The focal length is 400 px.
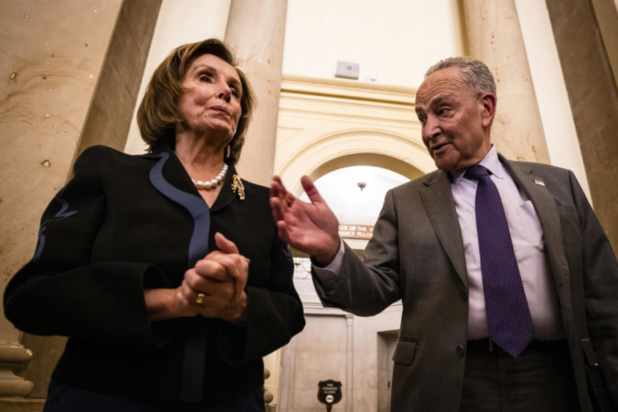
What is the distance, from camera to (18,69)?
2076 mm

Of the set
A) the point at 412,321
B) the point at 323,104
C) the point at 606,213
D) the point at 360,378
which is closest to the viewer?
the point at 412,321

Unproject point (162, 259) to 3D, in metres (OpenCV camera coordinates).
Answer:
(-0.37, 0.13, 1.01)

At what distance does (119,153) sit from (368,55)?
13.6 ft

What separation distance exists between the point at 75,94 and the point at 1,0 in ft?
2.19

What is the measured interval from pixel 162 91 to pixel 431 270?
1167mm

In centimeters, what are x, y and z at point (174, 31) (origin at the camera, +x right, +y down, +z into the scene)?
(-117, -152, 351)

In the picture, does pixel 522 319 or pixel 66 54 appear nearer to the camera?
pixel 522 319

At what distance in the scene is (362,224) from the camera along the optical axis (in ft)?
34.1

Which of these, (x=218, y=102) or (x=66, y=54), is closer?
(x=218, y=102)

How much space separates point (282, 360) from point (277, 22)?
8846 millimetres

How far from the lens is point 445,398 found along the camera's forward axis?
4.27 feet

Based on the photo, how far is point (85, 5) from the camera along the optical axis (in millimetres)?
2299

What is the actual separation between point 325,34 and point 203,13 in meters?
1.54

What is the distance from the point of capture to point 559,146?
3629 mm

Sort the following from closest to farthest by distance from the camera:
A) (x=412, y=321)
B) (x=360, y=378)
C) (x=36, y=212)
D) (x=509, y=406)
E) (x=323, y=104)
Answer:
(x=509, y=406) → (x=412, y=321) → (x=36, y=212) → (x=323, y=104) → (x=360, y=378)

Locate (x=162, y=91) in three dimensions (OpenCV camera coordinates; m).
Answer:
(-0.51, -0.40, 1.41)

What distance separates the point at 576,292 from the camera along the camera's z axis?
4.67 feet

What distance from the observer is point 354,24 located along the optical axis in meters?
4.84

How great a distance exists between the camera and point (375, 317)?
10.5 metres

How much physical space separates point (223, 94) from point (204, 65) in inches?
6.1

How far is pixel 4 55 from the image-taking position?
2080mm
